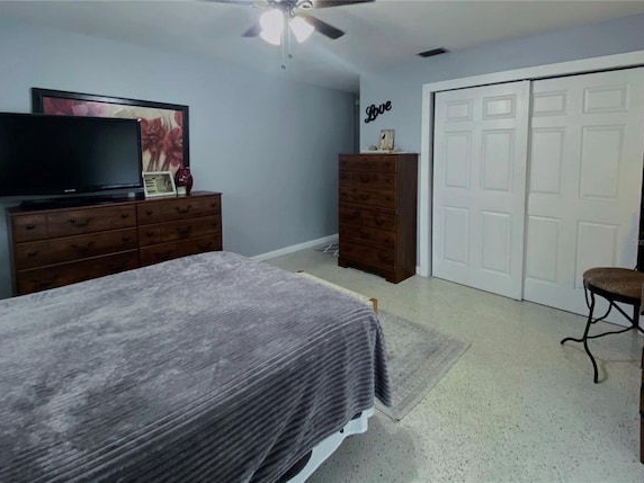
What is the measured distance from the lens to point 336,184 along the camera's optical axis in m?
5.98

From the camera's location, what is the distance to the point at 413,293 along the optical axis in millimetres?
3847

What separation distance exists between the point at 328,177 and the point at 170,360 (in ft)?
15.7

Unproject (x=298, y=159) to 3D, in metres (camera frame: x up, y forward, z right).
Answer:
(1.11, 5.26, -0.31)

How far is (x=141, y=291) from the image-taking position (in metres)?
1.84

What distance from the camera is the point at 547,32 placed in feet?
10.5

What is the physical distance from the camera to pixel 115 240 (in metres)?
3.06

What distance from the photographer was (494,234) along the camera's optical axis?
379 cm

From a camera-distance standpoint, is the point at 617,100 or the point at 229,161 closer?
the point at 617,100

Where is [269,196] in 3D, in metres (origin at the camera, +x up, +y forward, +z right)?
(0.57, 4.95, -0.67)

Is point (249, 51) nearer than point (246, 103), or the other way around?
point (249, 51)

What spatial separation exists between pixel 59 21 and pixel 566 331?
448 cm

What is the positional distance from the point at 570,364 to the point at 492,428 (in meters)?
0.96

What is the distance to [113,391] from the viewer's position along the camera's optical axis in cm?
108

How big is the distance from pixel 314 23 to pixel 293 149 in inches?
113

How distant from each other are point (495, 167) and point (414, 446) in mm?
2735

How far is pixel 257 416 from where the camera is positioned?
115cm

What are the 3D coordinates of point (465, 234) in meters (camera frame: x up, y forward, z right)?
(0.07, 4.02, 1.46)

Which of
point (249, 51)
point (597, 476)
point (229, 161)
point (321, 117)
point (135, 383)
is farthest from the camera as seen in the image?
point (321, 117)

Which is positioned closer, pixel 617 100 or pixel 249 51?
pixel 617 100

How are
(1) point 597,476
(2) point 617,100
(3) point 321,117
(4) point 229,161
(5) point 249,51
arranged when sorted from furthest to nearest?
1. (3) point 321,117
2. (4) point 229,161
3. (5) point 249,51
4. (2) point 617,100
5. (1) point 597,476

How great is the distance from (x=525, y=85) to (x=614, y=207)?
123 cm

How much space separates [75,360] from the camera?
1.24 metres
